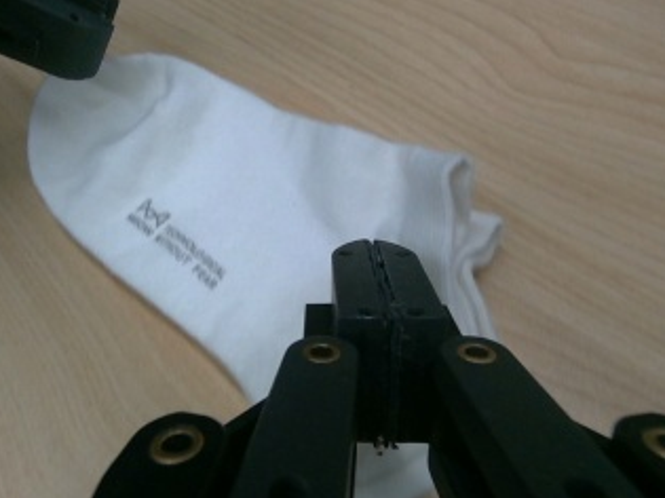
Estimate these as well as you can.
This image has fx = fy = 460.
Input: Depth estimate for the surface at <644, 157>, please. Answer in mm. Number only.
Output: 149
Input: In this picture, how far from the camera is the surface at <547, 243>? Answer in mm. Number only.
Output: 139
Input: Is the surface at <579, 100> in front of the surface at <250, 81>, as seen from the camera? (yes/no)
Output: Yes.
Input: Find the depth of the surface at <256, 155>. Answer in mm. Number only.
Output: 164
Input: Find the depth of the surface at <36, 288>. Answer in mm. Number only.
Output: 153
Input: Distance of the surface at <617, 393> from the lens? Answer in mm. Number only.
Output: 116
